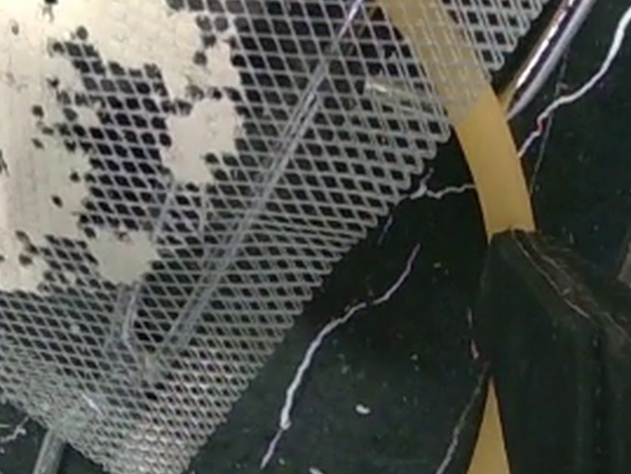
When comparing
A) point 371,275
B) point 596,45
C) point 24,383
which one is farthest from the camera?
point 24,383

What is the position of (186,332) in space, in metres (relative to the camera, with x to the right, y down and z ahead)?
(-0.023, 0.016, 0.180)

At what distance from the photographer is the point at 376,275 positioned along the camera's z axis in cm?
16.9

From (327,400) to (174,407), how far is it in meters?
0.028

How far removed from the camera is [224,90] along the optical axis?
0.491ft

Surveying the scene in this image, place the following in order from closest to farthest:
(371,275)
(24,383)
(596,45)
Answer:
(596,45), (371,275), (24,383)

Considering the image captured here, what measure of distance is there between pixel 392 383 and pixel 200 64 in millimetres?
65

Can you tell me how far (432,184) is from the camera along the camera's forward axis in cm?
16.0

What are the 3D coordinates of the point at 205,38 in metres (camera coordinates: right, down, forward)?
(-0.016, -0.029, 0.147)

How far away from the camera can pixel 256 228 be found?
17.0 cm

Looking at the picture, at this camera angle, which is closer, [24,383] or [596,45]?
[596,45]

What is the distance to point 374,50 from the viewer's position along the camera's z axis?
152mm

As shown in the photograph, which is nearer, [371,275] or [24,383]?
[371,275]

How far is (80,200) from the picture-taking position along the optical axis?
0.159 metres

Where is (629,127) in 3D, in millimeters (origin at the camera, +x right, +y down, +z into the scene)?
(46, -16, 150)

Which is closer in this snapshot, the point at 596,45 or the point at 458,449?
the point at 596,45

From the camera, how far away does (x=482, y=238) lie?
0.533 feet

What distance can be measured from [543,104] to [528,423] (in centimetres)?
4.8

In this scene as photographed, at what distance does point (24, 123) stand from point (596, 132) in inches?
3.41

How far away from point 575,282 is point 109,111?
73 mm

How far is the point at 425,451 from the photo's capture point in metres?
0.182

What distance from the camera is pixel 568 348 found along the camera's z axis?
4.41 inches

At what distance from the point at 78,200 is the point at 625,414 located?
0.093 metres
